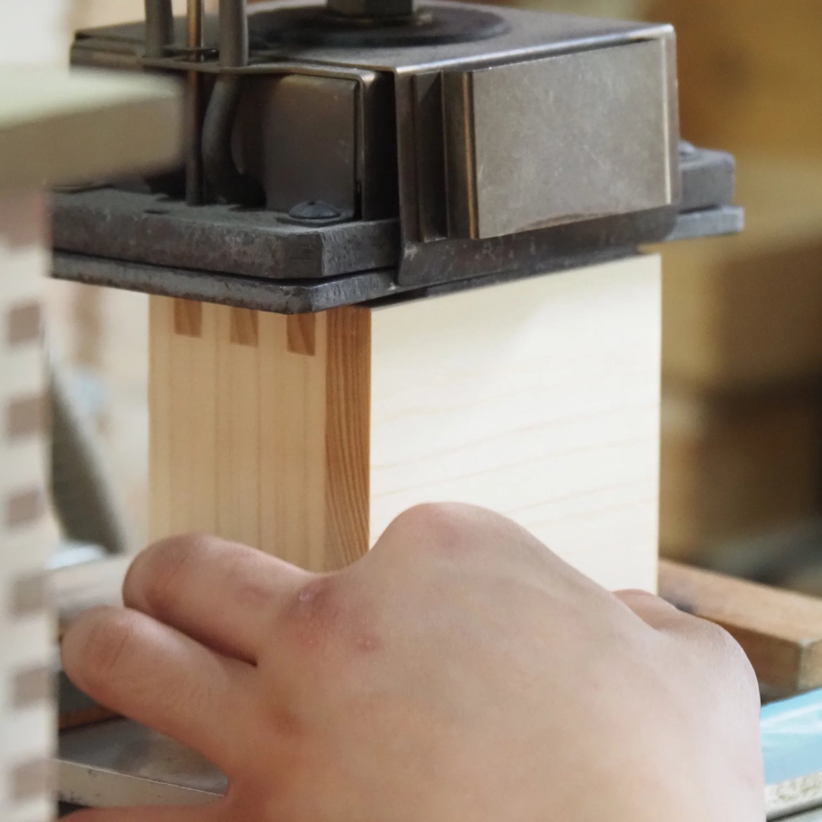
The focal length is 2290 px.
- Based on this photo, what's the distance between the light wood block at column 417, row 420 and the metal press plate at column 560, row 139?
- Taking depth into account, the light wood block at column 417, row 420 and the metal press plate at column 560, row 139 are 7.2cm apart.
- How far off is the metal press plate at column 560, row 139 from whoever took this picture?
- Looking through the camera, the metal press plate at column 560, row 139 is about 52.2cm away.
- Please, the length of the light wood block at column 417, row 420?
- Along its longest axis, the light wood block at column 417, row 420 measures 11.9cm.
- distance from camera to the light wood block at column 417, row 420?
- The range from the camera to the light wood block at column 417, row 420 is 52.8cm.
